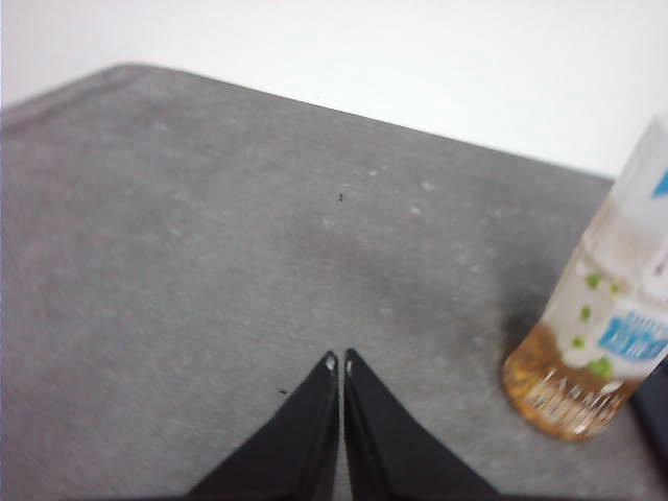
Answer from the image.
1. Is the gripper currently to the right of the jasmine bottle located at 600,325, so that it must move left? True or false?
false
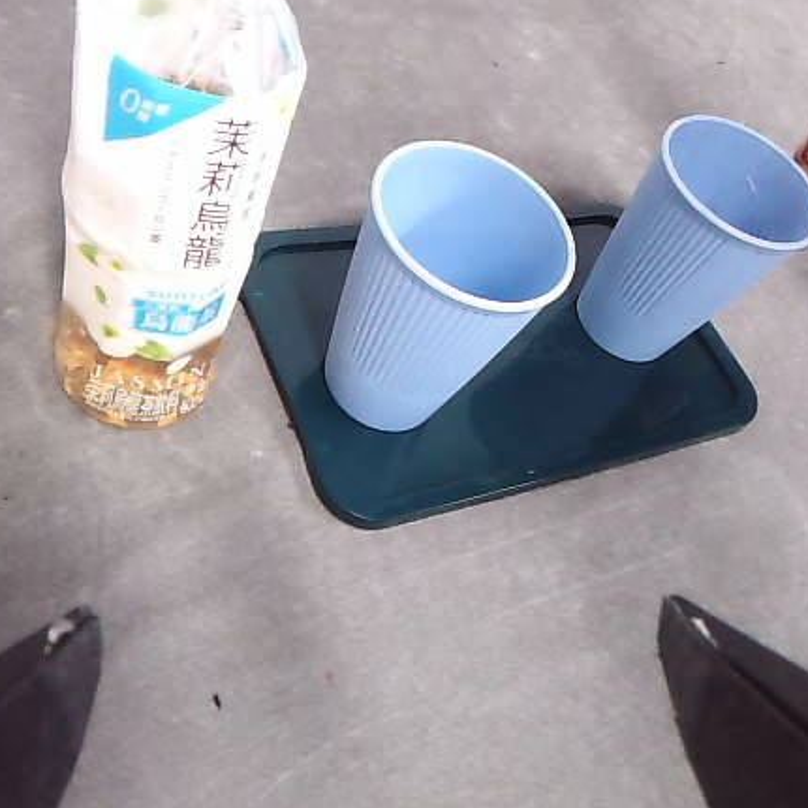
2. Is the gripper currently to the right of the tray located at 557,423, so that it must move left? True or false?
false
